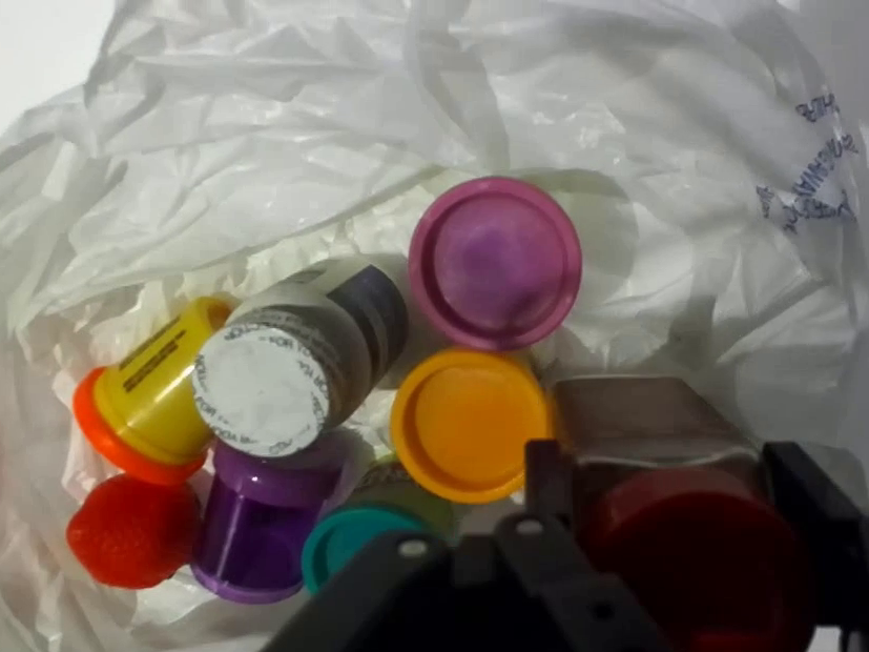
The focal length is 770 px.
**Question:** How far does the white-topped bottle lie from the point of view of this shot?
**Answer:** 0.205 meters

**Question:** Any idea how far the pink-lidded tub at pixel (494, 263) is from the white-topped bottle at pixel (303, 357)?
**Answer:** 0.061 meters

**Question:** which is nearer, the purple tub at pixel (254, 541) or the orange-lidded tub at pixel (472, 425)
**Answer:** the orange-lidded tub

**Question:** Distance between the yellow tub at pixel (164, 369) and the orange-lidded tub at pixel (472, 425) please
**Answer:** 0.107 meters

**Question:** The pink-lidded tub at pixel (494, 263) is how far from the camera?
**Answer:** 0.226 meters

